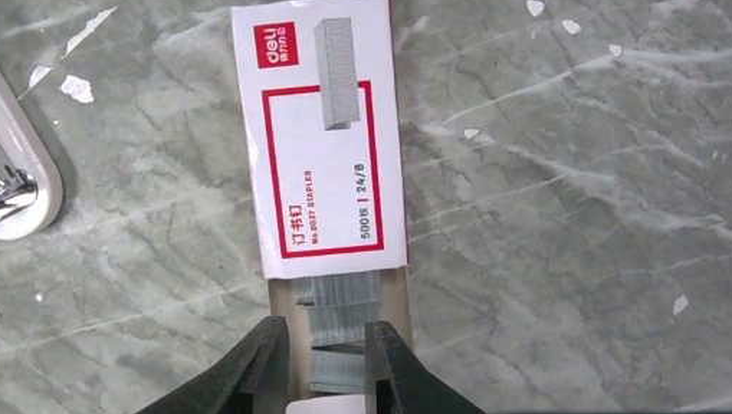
Q1. Distance of the spot at (x=678, y=206) from the lens (centimeters)? Reply in plain English.
A1. The camera is 17.5 centimeters from the spot at (x=678, y=206).

Q2. Report the depth value at the spot at (x=255, y=82). (in centimeters) Reply in plain English.
A2. Looks like 15.3 centimeters.

Q3. Is the spot at (x=729, y=404) farther from the camera than the spot at (x=363, y=30), or is it the other way around? Reply in plain English.
A3. The spot at (x=729, y=404) is further away.

Q4. Depth reading at the spot at (x=294, y=378) (centimeters)? Reply in plain English.
A4. Depth: 17.3 centimeters.

Q5. So how far away from us is the spot at (x=627, y=58) in this picture (centimeters)? Reply in plain English.
A5. Estimated at 16.8 centimeters.

